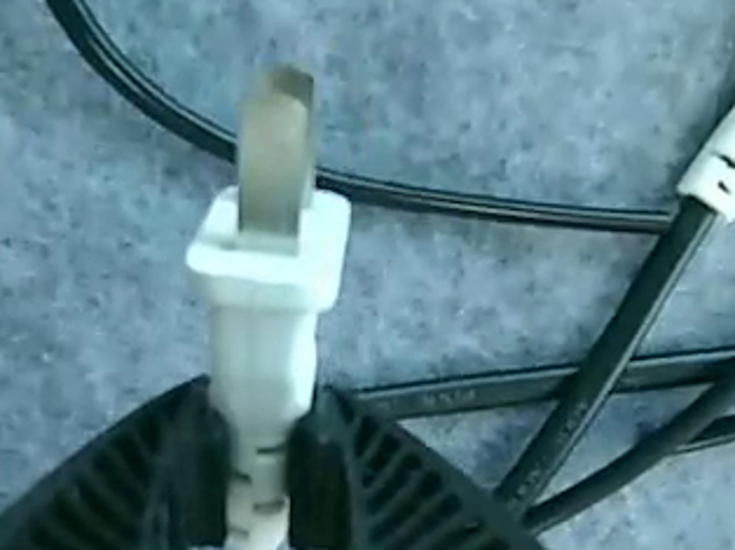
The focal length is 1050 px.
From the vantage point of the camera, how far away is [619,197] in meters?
0.157

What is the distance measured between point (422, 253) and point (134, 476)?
0.060 metres

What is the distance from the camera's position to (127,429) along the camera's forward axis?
0.362ft

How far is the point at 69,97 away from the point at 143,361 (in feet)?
0.124

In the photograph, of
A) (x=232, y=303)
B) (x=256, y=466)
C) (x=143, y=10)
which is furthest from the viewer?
(x=143, y=10)

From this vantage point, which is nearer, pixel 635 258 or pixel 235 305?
pixel 235 305

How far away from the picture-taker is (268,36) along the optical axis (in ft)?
0.482

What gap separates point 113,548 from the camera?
0.317ft

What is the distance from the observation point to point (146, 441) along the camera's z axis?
11.1 centimetres

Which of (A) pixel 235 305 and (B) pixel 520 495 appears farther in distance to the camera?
(B) pixel 520 495

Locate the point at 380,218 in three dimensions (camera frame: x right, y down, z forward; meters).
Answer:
(0.002, -0.008, 0.150)

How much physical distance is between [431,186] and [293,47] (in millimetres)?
28

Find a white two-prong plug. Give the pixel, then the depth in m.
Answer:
(260, 275), 0.094 m

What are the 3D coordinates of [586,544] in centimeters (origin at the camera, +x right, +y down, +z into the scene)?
(3.2, 3.9, 15.8)

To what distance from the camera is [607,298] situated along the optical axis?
0.157 meters

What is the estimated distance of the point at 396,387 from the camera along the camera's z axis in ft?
0.490

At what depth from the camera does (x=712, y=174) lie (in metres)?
0.155
